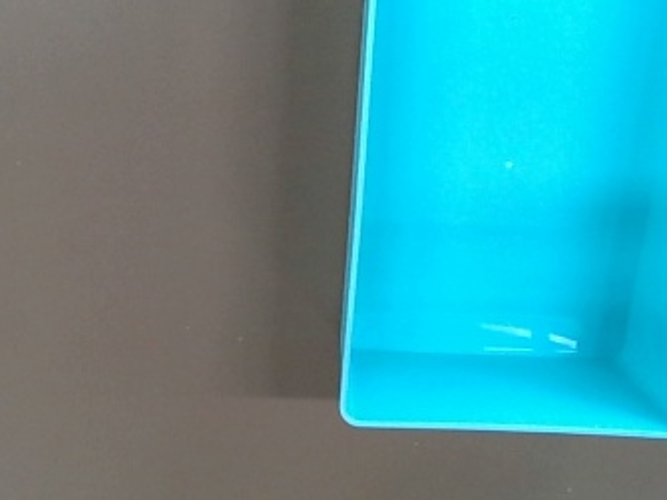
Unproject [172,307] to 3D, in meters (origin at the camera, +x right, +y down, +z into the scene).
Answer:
(-0.128, 0.046, 0.597)

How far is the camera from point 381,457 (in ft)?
2.141

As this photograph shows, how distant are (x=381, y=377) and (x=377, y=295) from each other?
0.214ft

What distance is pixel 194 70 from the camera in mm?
544

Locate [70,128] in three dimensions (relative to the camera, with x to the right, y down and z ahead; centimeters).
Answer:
(-19.4, -9.0, 54.8)

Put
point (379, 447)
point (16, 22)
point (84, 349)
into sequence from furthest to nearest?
point (379, 447) → point (84, 349) → point (16, 22)

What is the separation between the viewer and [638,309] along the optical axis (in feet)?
2.019

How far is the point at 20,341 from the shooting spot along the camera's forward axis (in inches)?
23.41

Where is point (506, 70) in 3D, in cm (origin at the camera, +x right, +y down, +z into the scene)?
(12.0, -12.7, 56.6)

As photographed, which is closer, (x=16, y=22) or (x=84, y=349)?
(x=16, y=22)

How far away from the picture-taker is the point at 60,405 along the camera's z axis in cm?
61.5

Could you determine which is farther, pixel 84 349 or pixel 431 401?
pixel 84 349

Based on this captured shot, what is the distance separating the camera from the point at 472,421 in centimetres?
53.1

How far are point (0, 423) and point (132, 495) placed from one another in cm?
12.8

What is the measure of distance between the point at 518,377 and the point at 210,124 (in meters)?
0.298

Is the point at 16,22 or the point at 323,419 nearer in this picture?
the point at 16,22

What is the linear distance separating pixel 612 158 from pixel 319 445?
31.7 centimetres

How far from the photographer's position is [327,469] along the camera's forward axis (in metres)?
0.652

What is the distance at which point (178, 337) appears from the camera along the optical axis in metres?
0.605

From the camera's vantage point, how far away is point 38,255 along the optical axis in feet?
1.885

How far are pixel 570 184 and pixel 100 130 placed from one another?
348 millimetres

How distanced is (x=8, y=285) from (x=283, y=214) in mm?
224

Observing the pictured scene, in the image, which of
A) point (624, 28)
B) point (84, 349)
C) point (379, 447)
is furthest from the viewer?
point (379, 447)
